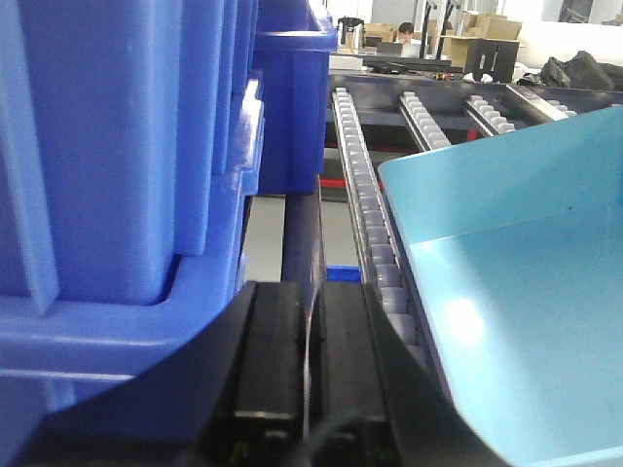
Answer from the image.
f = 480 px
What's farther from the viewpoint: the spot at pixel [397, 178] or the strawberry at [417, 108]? not found
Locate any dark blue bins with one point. [117, 155]
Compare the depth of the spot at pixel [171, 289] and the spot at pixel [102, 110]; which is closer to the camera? the spot at pixel [102, 110]
